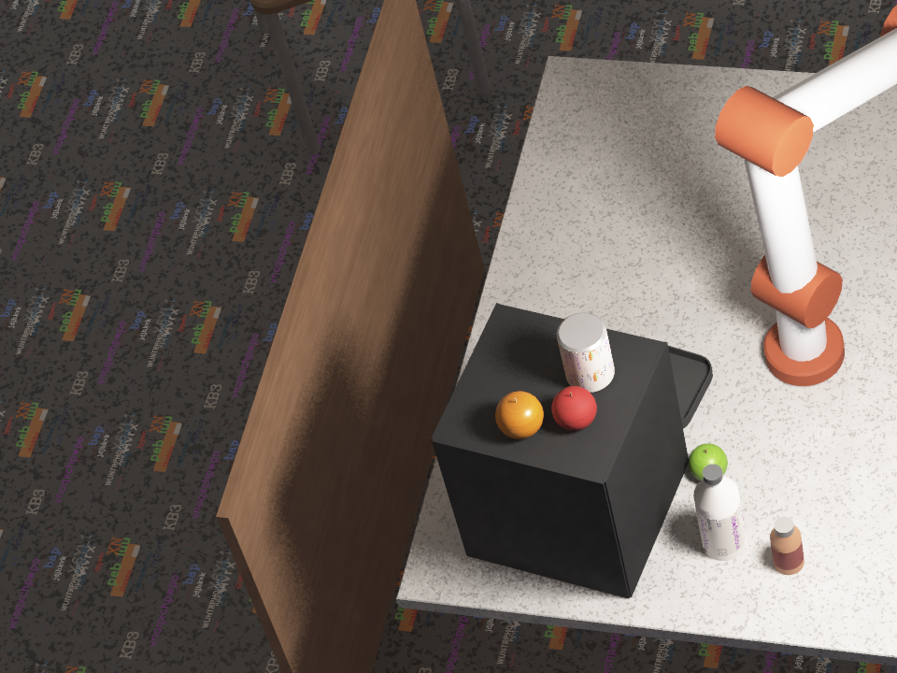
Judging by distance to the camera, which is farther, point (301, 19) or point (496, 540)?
point (301, 19)

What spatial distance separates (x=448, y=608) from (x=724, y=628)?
44.2cm

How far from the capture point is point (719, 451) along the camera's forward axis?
460.5 cm

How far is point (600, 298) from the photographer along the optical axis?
4892 mm

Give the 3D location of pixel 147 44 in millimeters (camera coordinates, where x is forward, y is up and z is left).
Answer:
(6374, 638, 658)

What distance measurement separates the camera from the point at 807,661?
5.187 meters

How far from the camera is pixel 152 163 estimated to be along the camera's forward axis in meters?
6.162

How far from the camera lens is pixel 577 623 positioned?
453.6cm

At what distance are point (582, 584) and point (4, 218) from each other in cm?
205.6

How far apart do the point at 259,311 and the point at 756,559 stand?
1638 mm

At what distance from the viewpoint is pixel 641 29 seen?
20.197 ft

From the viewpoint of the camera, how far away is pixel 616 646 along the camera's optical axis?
527.1 centimetres

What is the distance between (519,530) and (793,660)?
0.907m

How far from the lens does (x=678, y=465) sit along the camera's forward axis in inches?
181.71

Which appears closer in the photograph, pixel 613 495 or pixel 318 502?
pixel 613 495

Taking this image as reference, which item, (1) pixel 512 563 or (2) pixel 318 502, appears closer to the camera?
(1) pixel 512 563

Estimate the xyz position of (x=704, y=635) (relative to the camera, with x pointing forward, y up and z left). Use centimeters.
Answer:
(447.4, -45.8, -39.2)
